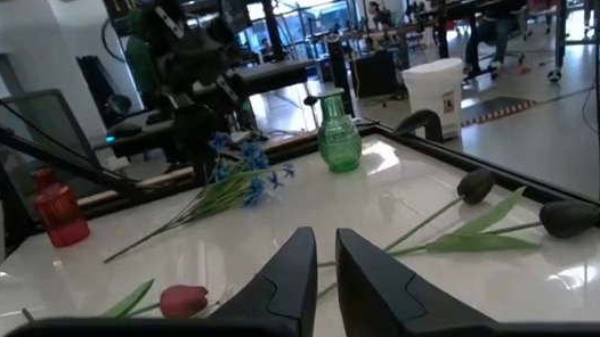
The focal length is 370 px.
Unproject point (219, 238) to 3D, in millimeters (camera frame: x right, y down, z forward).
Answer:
(-113, 99, 510)

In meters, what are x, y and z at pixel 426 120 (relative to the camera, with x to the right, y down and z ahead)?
(0.244, -0.093, 0.717)

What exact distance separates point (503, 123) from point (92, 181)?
3367 millimetres

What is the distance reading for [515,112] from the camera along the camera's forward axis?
343.2 cm

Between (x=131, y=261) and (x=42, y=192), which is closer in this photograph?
(x=131, y=261)

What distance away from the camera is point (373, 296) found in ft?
0.233

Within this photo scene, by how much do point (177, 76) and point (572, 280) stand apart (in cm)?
54.1

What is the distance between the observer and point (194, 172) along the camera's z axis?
28.75 inches

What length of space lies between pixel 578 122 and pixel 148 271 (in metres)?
3.437

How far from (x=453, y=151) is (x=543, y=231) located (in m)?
0.228

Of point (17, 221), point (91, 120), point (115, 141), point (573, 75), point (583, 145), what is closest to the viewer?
point (17, 221)

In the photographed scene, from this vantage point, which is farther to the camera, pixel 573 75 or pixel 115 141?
pixel 573 75

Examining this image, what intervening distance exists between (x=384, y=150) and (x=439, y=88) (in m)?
2.588

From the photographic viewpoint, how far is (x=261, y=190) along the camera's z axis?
24.22 inches

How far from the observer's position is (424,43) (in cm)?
517.8

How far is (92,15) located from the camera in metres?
5.284

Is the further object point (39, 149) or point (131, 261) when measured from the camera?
point (39, 149)

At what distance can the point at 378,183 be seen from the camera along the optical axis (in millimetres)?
562

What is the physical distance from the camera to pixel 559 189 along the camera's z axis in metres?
0.413

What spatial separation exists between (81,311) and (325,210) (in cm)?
32.9

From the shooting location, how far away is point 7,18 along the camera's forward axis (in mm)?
4786

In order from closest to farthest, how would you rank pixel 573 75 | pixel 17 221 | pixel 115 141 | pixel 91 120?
pixel 17 221 → pixel 115 141 → pixel 573 75 → pixel 91 120

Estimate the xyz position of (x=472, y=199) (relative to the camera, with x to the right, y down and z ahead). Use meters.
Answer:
(0.208, 0.038, 0.443)
